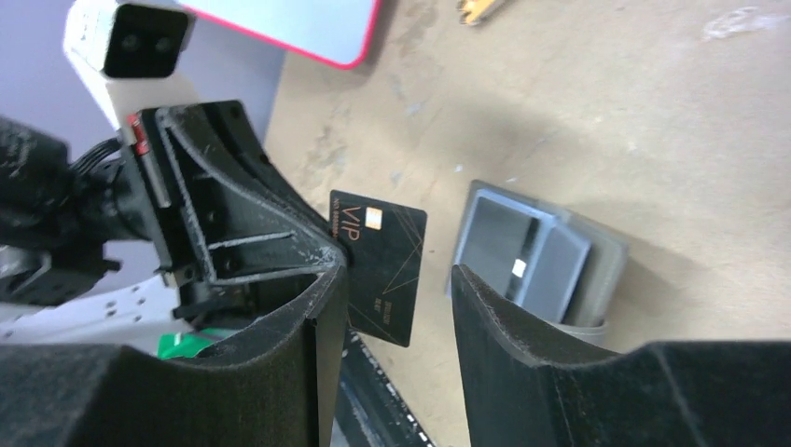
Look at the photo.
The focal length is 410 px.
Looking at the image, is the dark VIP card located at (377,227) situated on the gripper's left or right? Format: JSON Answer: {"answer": "left"}
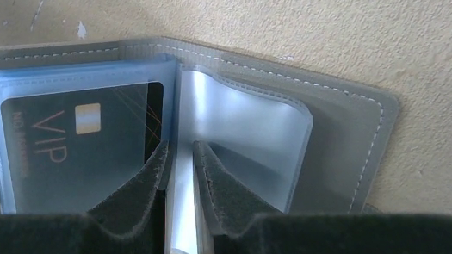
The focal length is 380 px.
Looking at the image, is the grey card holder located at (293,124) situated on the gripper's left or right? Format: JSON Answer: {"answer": "right"}
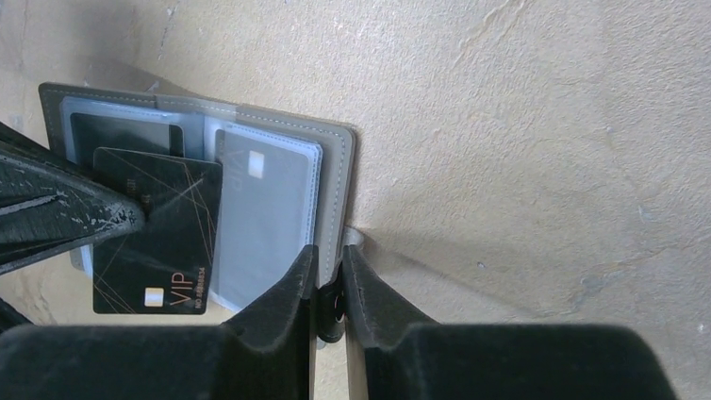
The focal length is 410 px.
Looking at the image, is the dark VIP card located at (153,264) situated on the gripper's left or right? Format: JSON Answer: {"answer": "left"}
